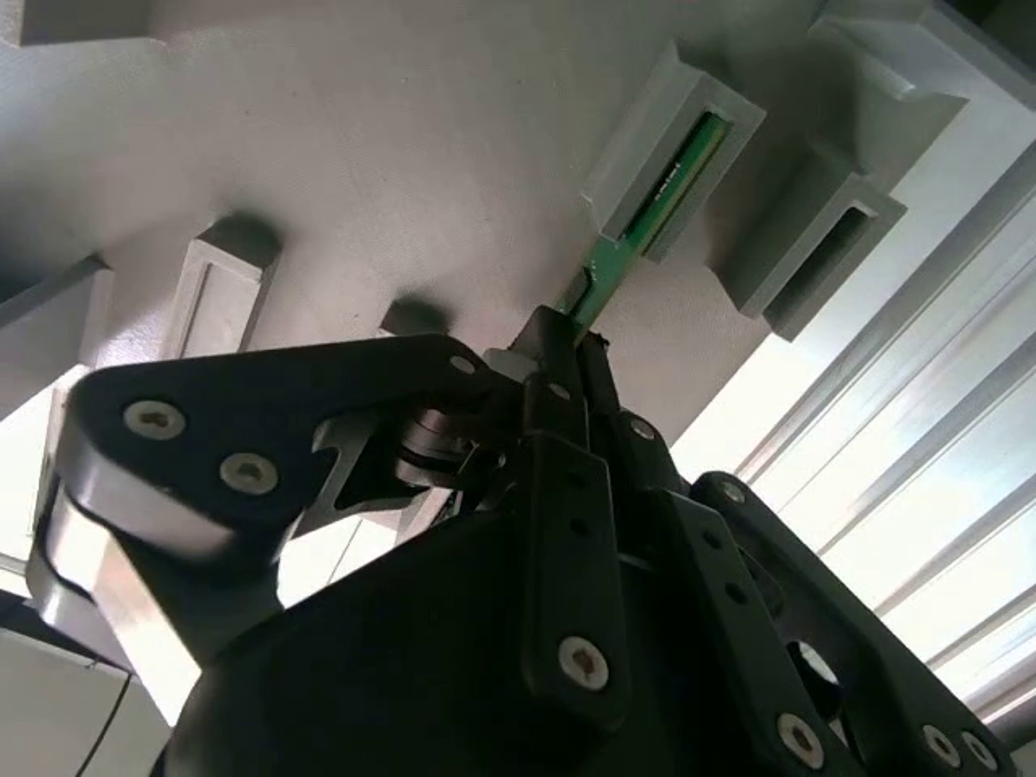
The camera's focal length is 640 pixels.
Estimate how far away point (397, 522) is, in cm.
21.2
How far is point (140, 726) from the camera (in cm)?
145.6
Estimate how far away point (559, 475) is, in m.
0.094
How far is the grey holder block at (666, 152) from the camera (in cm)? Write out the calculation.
Physical size ≈ 3.5 cm
Edge pixels: (608, 237), (717, 80)
Size in pixels = √((717 - 608)² + (237 - 80)²) = 191 px
Distance = focal length · physical size / size in pixels = 640 · 3.5 / 191 = 11.7 cm
